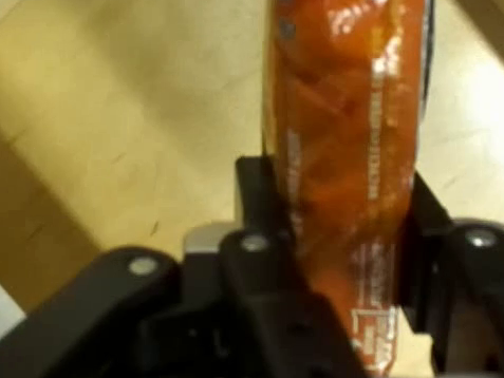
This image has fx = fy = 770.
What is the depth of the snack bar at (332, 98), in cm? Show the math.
Real size ≈ 2.8 cm
Opposite edges: (265, 94), (424, 104)
Size in pixels = √((424 - 265)² + (104 - 94)²) = 159 px
Distance = focal length × real size / size in pixels = 770 × 2.8 / 159 = 13.6 cm
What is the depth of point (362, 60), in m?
0.131
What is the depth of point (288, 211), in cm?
14.5
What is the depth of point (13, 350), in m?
0.101
